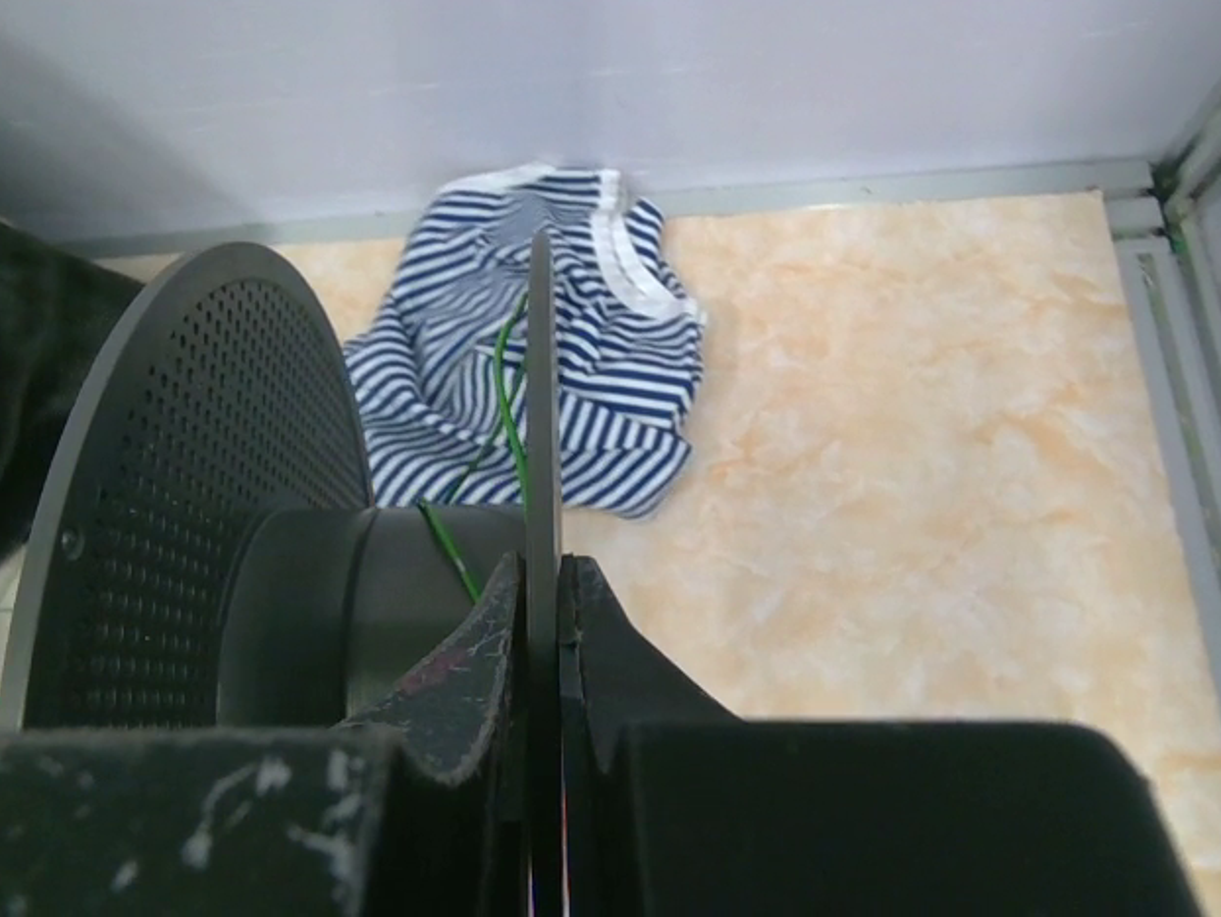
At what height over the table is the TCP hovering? 327 mm.
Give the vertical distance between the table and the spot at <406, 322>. 27 mm.
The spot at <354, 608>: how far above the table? 315 mm.
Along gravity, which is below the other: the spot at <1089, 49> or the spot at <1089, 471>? The spot at <1089, 471>.
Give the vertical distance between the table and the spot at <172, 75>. 116 mm.
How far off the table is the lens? 471 mm.
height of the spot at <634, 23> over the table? 120 mm.
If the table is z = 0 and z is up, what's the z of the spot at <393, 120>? 64 mm.
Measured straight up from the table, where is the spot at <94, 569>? 365 mm.
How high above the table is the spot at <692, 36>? 106 mm.
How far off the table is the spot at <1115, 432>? 0 mm.
